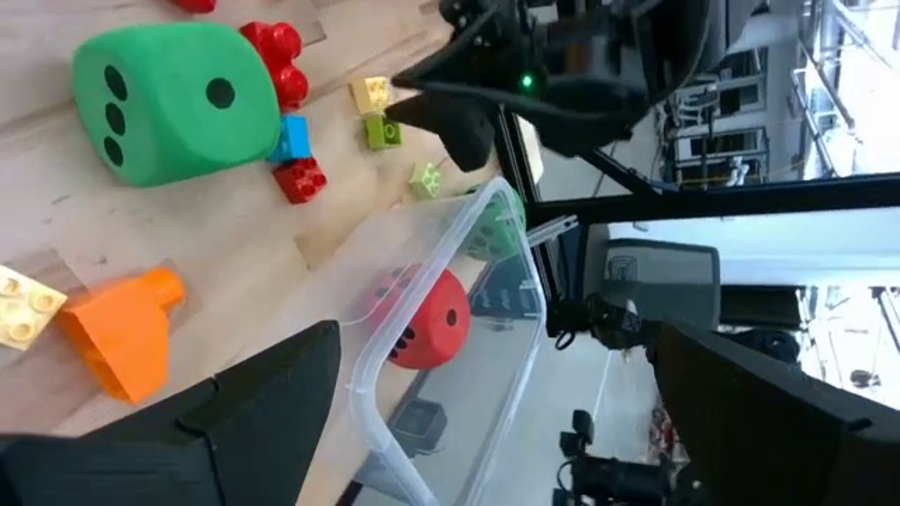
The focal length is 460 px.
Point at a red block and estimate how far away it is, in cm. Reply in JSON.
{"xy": [301, 180], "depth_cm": 37.4}
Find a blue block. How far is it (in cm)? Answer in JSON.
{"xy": [291, 149], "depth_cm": 35.1}
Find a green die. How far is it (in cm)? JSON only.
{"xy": [173, 86], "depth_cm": 23.0}
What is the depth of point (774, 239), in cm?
329.7
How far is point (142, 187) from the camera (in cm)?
26.1
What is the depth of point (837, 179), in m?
0.572
